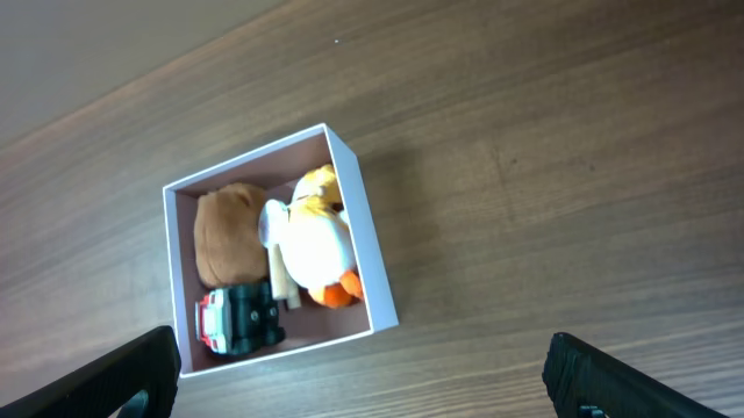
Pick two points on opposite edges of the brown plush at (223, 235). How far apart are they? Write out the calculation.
Actual size ≈ 5.8 cm
Edge pixels: (194, 236), (257, 235)
Size in the image = √((257 - 194)² + (236 - 235)²) = 63 px
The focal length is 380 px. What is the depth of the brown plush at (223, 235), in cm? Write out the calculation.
Distance from the camera = focal length × actual size / size in the image = 380 × 5.8 / 63 = 35.0 cm
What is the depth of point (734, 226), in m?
0.31
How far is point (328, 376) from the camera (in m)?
0.39
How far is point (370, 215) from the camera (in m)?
0.40
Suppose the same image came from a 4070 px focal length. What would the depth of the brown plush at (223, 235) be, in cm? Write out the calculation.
Distance from the camera = focal length × actual size / size in the image = 4070 × 5.8 / 63 = 374.7 cm
